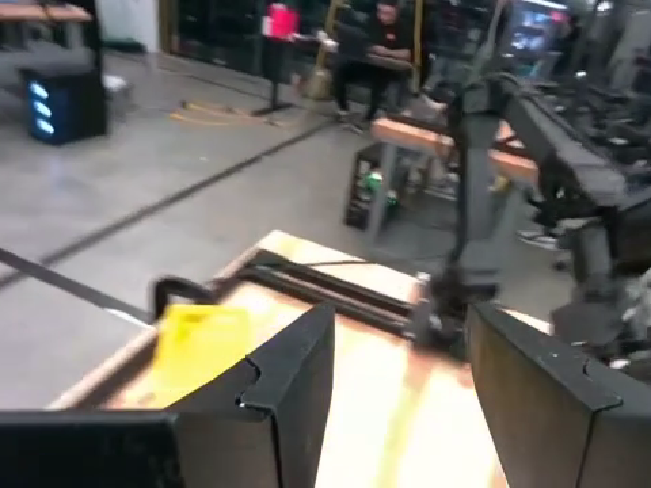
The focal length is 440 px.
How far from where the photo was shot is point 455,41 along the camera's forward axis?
171.81 inches

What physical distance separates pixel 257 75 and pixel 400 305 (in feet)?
16.849

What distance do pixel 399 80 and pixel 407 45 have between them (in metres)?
0.316

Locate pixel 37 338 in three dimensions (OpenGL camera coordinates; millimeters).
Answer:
(-1079, -356, -1749)

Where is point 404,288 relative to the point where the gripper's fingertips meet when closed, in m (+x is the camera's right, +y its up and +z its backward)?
(0.135, -0.066, -0.739)

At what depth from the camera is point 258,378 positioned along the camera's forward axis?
67mm

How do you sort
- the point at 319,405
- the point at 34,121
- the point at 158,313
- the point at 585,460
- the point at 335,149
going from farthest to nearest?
the point at 335,149 > the point at 34,121 > the point at 158,313 > the point at 319,405 > the point at 585,460

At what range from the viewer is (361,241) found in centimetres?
270.7

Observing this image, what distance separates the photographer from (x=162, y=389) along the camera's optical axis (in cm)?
52.2

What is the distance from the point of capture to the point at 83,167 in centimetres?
307.4

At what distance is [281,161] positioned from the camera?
143.78 inches

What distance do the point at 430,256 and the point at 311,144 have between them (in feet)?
6.835

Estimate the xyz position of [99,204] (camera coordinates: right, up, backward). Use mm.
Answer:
(-1309, 233, -2693)

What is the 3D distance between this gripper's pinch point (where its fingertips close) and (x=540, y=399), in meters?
0.043

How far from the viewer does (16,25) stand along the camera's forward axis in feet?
10.610

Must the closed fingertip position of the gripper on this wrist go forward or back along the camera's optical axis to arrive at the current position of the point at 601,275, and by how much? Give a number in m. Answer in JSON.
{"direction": "forward", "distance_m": 0.288}

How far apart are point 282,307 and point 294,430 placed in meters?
0.696

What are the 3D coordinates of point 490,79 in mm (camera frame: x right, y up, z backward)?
(222, 221, -571)

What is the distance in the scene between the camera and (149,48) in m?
5.440

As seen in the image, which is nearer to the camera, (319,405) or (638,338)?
(319,405)

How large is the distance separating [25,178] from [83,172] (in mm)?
312

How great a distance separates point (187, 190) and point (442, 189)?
5.512 ft

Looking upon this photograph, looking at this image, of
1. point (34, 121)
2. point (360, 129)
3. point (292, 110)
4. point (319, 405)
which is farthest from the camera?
point (292, 110)

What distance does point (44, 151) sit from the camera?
126.49 inches

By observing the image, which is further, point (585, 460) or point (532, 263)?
point (532, 263)

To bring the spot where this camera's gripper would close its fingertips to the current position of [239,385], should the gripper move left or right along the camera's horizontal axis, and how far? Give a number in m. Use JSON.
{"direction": "left", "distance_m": 0.033}

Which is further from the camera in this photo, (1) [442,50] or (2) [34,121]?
(1) [442,50]
